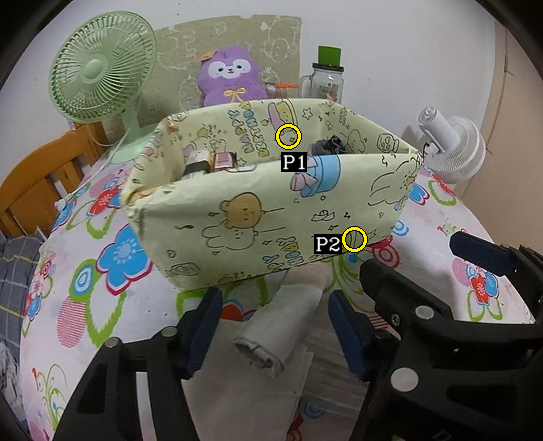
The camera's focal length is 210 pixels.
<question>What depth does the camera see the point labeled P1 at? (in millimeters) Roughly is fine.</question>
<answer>226 millimetres.</answer>
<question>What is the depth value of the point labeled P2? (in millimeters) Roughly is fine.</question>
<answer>157 millimetres.</answer>
